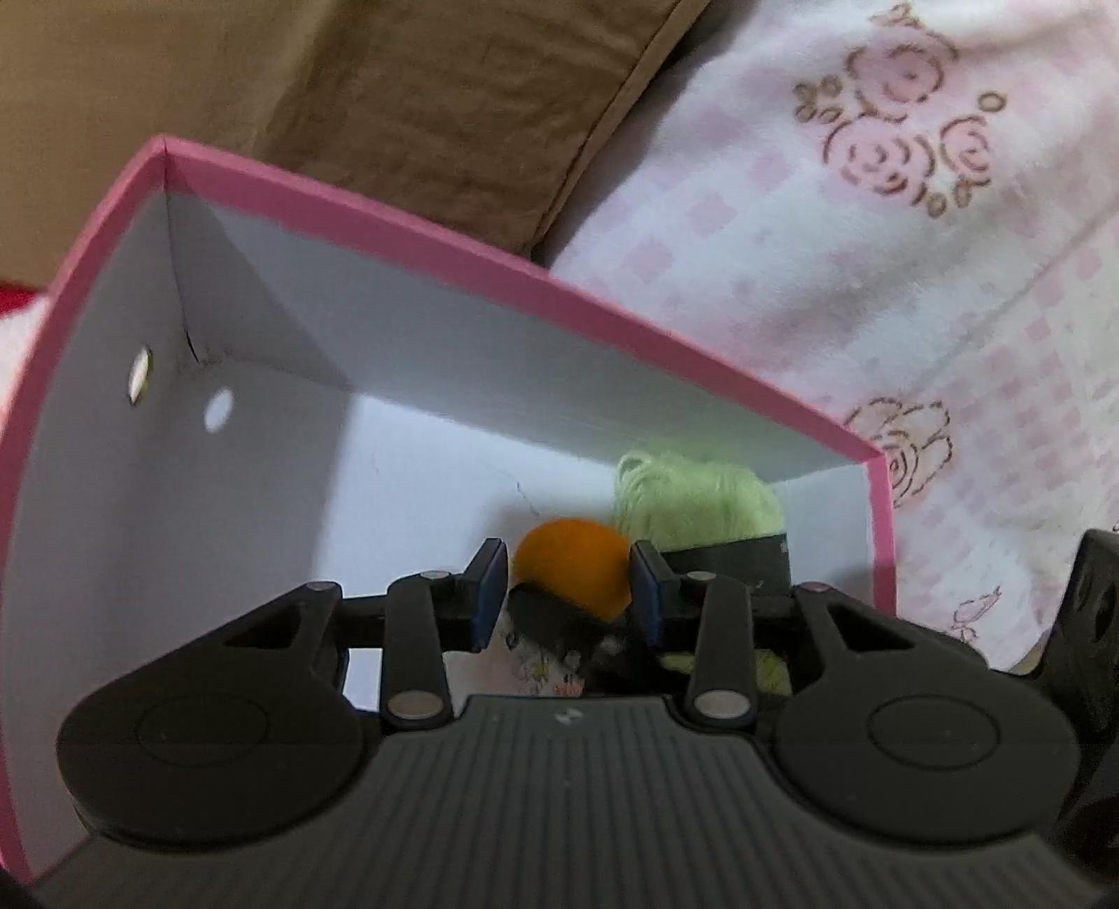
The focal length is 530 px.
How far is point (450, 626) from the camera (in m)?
0.096
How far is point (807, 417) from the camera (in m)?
0.176
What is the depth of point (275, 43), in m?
0.085
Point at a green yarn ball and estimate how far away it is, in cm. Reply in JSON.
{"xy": [673, 503], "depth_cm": 20.3}
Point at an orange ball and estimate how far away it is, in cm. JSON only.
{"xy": [573, 556], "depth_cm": 15.7}
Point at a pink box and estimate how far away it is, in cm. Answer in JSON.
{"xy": [371, 392], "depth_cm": 19.1}
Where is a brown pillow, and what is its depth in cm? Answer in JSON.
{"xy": [468, 115], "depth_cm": 12.0}
